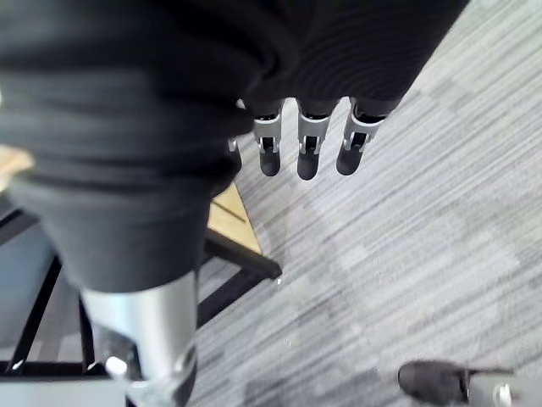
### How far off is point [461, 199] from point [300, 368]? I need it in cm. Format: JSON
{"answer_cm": 59.5}

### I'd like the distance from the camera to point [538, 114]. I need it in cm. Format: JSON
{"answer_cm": 62.0}

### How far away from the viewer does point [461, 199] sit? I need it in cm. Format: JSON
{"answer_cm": 63.7}

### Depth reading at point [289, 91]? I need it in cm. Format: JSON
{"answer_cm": 8.6}

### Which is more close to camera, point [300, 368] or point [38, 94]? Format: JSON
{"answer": "point [38, 94]"}

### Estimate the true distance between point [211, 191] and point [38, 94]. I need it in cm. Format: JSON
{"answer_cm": 3.7}

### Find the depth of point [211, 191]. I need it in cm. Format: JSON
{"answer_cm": 6.4}

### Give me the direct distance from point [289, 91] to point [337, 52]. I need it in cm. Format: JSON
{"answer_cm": 2.6}

